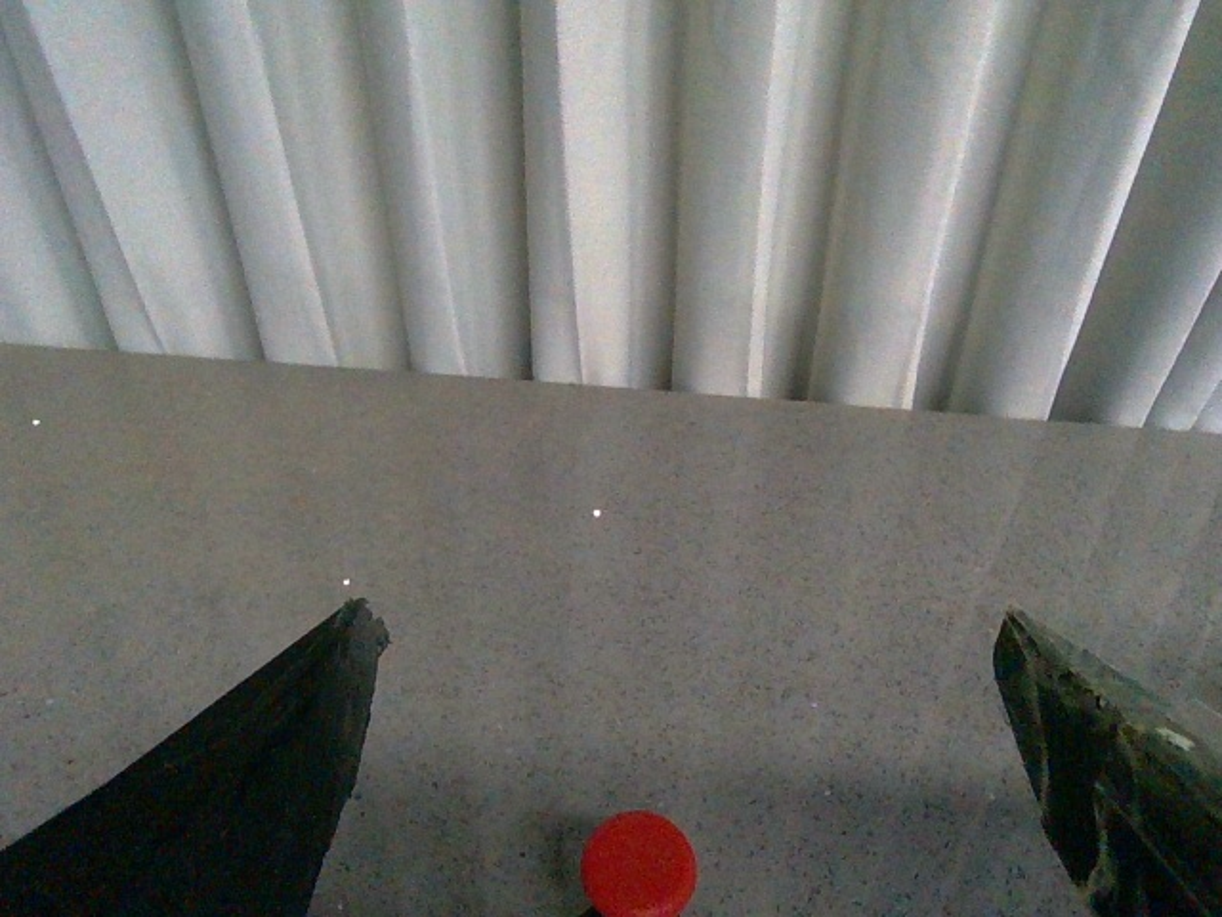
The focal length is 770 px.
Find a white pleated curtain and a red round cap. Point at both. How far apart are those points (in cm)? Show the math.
White pleated curtain: at (611, 191), depth ~ 62.1 cm
Red round cap: at (638, 864), depth ~ 24.4 cm
Difference across the image ~ 35.3 cm
Depth difference = 62.1 - 24.4 = 37.7 cm
Total distance = sqrt(difference across the image**2 + depth difference**2) = sqrt(35.3**2 + 37.7**2) = 51.6 cm
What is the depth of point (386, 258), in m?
0.692
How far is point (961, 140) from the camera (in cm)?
57.2
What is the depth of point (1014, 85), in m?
0.567
